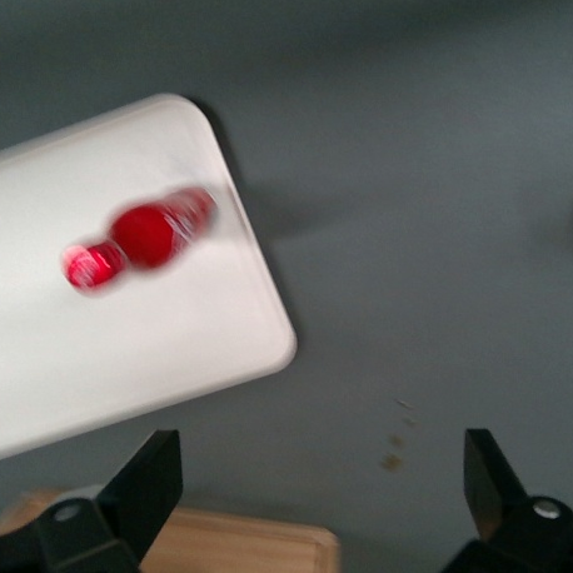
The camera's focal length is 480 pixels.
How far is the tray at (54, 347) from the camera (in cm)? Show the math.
True size ≈ 27.9 cm
Edge pixels: (41, 138), (129, 417)
Apparent size = √((129 − 41)² + (417 − 138)²) = 293 px
Depth = focal length × true size / apparent size = 480 × 27.9 / 293 = 45.7 cm
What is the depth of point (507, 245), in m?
0.453
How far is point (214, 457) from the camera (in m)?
0.512
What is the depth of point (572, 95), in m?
0.415
